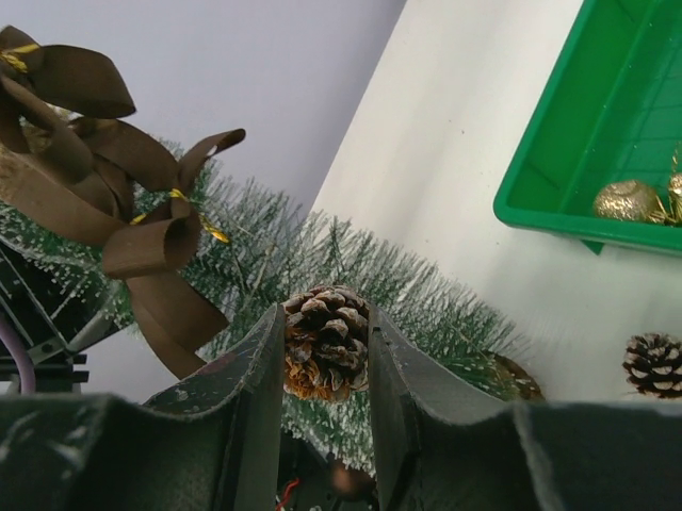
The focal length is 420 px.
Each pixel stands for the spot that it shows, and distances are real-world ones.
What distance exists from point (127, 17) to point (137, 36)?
0.03 metres

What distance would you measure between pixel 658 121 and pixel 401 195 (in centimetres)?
27.0

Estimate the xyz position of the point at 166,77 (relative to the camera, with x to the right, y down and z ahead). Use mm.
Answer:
(-262, -274, 623)

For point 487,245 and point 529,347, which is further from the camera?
point 487,245

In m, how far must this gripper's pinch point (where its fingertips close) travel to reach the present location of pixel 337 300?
0.01

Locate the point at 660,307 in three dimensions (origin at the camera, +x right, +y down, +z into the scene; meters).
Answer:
(0.200, 0.030, 0.259)

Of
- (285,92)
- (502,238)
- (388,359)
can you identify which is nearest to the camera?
(388,359)

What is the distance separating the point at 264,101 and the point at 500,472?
0.74 metres

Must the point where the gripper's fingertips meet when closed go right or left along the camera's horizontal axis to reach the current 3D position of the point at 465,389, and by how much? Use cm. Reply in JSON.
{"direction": "right", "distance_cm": 2.6}

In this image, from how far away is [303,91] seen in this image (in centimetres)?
73.0

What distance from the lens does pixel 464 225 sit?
0.42 m

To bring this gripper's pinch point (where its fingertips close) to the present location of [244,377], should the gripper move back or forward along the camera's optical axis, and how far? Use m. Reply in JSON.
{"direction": "back", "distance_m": 0.069}

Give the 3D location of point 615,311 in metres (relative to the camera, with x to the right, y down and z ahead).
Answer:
(0.185, 0.035, 0.278)

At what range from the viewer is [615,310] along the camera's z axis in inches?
10.95

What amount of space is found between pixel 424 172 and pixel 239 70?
0.38m

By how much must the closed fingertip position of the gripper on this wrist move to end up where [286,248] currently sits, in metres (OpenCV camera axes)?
(-0.025, -0.026, 0.072)

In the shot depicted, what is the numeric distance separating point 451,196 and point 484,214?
0.06m

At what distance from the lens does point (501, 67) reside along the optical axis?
45.9 centimetres

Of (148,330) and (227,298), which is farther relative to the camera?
(227,298)

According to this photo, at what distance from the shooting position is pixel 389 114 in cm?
61.5

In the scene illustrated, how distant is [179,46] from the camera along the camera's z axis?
0.62 metres

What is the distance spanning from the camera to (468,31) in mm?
534

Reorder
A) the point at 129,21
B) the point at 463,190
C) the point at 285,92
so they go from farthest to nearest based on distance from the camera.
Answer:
the point at 285,92 → the point at 129,21 → the point at 463,190

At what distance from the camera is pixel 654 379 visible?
0.23 meters

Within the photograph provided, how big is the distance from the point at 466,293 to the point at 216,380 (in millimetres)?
335

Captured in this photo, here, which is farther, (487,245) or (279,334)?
(487,245)

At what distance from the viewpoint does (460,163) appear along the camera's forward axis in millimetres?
454
